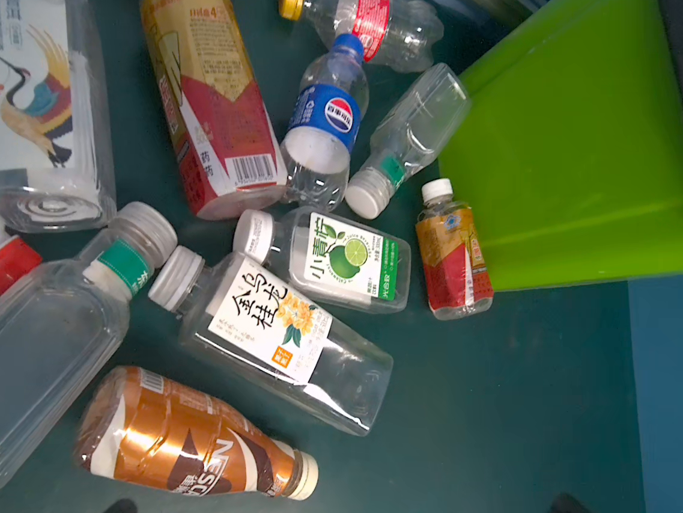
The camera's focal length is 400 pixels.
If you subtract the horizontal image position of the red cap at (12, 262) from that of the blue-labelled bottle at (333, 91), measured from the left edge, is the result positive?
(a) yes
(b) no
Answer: a
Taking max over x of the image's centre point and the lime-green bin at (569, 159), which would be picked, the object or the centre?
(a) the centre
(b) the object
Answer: b
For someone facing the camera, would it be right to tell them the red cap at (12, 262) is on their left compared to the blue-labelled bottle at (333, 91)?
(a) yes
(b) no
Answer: b
